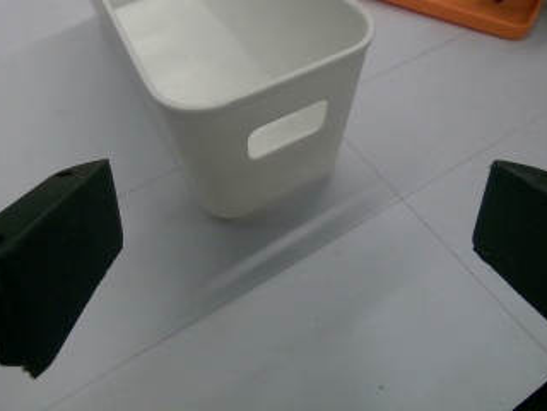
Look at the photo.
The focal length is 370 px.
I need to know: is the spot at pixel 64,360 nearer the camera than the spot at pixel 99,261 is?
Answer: no
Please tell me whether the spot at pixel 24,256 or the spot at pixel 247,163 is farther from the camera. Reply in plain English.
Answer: The spot at pixel 247,163 is the more distant one.
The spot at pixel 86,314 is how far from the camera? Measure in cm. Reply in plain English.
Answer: Its depth is about 18.7 cm.
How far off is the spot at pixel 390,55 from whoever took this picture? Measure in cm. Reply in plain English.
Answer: I'd say 28.4 cm.
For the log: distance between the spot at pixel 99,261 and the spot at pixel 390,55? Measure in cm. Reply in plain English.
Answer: About 27.1 cm, straight-line.
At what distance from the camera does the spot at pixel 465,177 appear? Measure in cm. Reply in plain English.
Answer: The spot at pixel 465,177 sits about 22.4 cm away.
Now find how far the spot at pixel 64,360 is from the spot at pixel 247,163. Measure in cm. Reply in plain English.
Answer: About 12.8 cm.
